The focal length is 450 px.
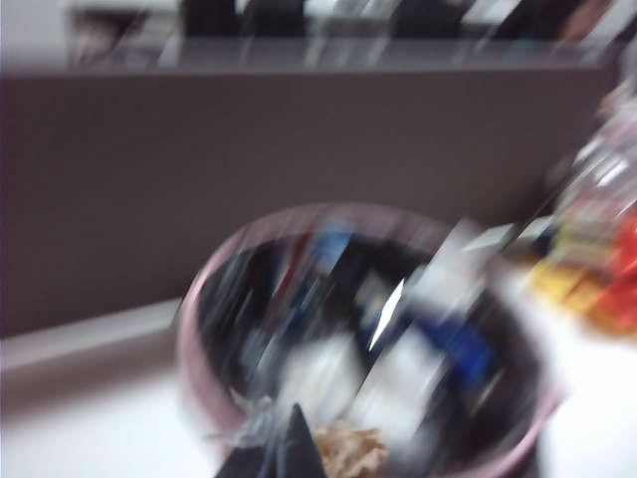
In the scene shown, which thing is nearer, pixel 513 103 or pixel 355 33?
pixel 513 103

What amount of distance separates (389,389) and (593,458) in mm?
396

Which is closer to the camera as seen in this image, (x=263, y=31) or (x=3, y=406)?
(x=3, y=406)

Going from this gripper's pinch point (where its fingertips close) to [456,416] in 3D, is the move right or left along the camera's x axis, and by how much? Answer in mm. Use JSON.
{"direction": "right", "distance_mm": 92}

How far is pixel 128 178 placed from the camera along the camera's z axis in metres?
0.517

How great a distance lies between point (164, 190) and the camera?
54.4 cm

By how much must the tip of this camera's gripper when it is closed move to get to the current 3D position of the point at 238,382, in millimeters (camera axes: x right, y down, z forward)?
(-47, 53, 193)

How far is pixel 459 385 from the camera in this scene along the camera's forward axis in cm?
30.9

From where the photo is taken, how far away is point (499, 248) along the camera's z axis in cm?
91.6

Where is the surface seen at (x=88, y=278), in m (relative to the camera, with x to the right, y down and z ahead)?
(-0.294, 0.047, 0.560)

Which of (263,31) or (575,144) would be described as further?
(263,31)

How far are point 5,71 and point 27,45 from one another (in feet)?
5.578

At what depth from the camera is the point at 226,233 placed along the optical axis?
0.618 m

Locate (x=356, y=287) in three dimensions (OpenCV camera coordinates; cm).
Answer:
(2.4, 3.7, 35.6)

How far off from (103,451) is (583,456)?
21.93 inches

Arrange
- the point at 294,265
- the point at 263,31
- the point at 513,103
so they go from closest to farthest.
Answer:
the point at 294,265 → the point at 513,103 → the point at 263,31

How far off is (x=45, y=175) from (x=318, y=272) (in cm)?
33.0

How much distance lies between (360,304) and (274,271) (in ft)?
0.247

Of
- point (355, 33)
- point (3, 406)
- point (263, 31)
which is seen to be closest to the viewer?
point (3, 406)

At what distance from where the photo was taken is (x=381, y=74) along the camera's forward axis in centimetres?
58.7

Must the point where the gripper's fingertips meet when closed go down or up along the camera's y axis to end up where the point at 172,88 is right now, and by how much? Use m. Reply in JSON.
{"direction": "up", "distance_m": 0.200}

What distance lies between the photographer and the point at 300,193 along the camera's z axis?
0.636 meters

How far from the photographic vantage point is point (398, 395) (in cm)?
30.8

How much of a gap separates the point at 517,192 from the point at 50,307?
2.584 ft

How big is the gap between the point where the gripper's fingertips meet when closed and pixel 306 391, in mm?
201

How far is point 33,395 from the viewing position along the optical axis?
0.544 m

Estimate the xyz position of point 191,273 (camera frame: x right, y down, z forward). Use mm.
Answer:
(-188, 46, 627)
